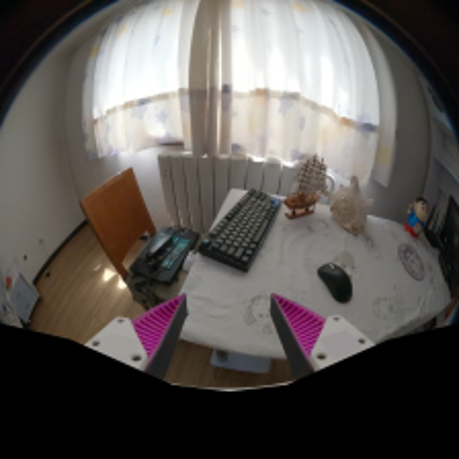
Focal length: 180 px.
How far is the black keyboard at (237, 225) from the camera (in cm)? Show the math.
Physical size ≈ 12.9 cm
Edge pixels: (223, 218), (262, 239)
Size in the image = sqrt((262 - 223)^2 + (239 - 218)^2) = 44 px
Depth = focal length * physical size / size in the image = 180 * 12.9 / 44 = 52.8 cm
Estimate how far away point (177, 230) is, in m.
0.977
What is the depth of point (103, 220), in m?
0.602
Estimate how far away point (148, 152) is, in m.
1.018
